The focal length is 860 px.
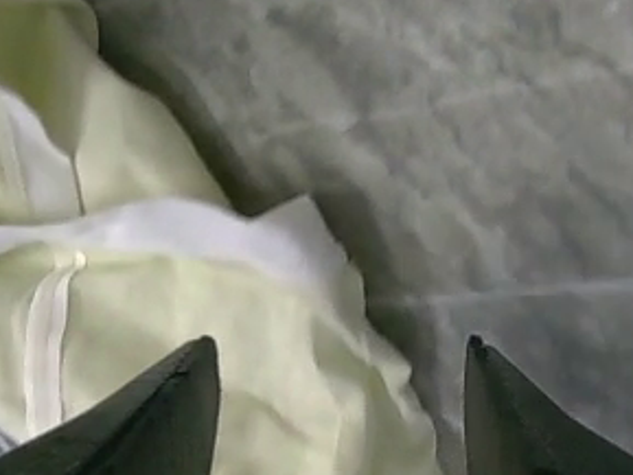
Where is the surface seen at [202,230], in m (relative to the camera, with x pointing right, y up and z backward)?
(-0.022, 0.001, -0.173)

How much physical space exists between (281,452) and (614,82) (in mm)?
105

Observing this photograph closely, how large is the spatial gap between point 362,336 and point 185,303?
0.145ft

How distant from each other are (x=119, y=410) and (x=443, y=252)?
82 mm

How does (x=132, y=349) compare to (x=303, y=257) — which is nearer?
(x=303, y=257)

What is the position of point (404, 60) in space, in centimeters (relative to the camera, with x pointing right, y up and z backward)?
(1.6, 3.2, -15.8)

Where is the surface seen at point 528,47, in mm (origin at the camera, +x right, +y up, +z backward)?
(36, 32, -144)

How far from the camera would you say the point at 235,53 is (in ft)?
0.59

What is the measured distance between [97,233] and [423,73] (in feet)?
0.25

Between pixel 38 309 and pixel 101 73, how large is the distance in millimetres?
55

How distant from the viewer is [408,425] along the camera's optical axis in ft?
0.62

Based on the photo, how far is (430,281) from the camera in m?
0.18

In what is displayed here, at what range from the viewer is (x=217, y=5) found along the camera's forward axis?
17.8 centimetres

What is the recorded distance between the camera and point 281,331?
0.618 ft

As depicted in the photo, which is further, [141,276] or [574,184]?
[141,276]

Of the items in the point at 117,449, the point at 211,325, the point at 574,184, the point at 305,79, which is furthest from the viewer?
the point at 211,325

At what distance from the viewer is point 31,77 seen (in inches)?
7.61

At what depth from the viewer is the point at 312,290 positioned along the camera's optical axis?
168 mm

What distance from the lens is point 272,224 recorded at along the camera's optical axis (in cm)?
16.6

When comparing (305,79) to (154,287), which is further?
(154,287)

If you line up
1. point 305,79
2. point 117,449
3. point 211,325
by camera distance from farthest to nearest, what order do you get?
point 211,325, point 305,79, point 117,449

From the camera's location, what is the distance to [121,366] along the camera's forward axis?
194 millimetres

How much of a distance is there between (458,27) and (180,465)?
8.6 cm
